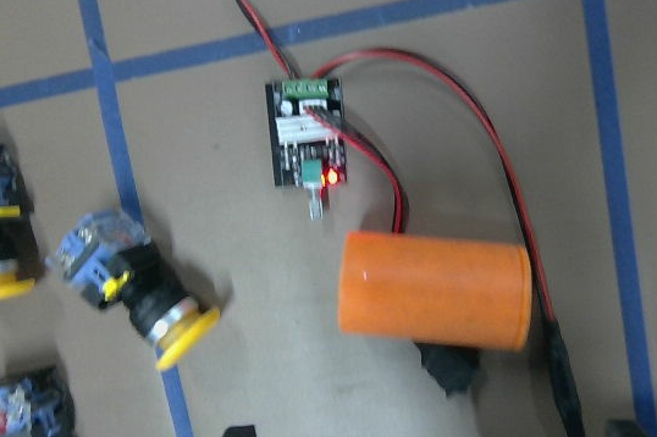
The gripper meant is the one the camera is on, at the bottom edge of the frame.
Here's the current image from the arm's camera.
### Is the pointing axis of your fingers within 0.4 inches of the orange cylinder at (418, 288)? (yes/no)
No

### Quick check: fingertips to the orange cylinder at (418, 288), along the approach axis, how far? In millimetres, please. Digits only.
83

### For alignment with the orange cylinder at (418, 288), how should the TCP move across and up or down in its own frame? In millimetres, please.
2 right / 25 up

